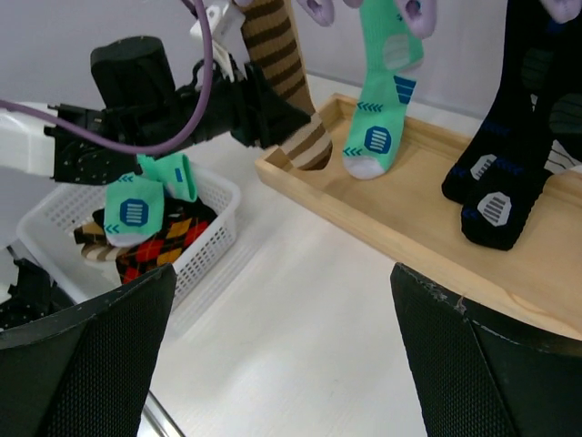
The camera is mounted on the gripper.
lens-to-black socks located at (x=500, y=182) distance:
19 inches.
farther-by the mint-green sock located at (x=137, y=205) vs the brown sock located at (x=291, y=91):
6 inches.
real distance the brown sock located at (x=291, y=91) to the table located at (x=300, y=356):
13 inches.
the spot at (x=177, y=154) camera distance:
23 inches.
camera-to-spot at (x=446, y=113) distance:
27 inches.
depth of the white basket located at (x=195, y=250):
19 inches.
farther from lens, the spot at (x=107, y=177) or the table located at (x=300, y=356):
The table located at (x=300, y=356).
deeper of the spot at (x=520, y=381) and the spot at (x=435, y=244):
The spot at (x=435, y=244).
